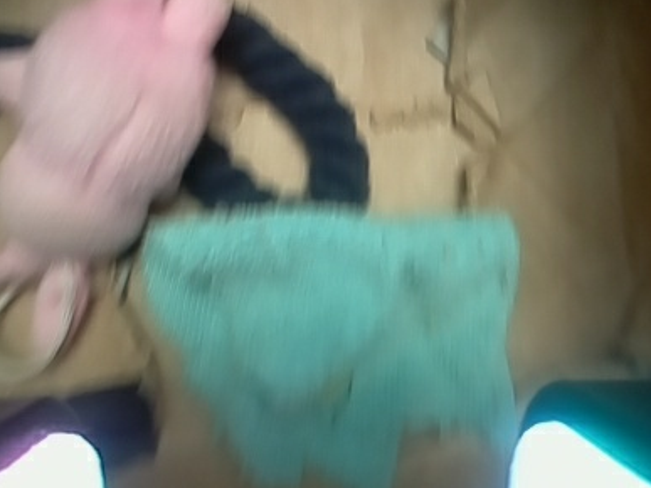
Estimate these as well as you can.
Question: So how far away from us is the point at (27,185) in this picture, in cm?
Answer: 11.2 cm

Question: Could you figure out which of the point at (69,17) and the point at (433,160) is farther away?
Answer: the point at (433,160)

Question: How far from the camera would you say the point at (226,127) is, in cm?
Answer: 15.6 cm

